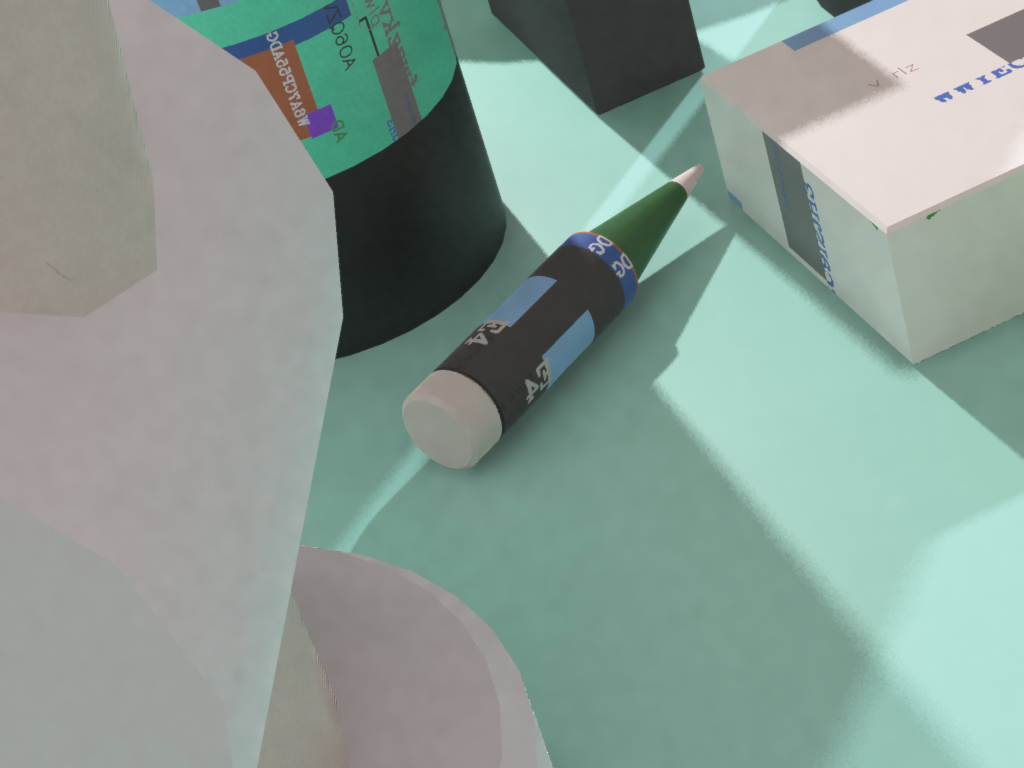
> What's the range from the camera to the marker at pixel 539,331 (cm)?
~45.3 centimetres
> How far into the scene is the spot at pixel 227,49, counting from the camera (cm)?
~45.1 centimetres
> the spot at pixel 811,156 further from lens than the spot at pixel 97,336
yes
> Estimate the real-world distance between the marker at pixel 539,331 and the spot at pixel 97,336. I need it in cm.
~18.9 centimetres
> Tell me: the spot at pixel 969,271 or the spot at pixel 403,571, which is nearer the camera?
the spot at pixel 403,571
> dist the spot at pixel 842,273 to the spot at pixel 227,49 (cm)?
~12.2 centimetres
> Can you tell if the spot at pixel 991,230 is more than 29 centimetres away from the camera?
yes
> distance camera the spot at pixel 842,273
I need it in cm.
~45.4 centimetres
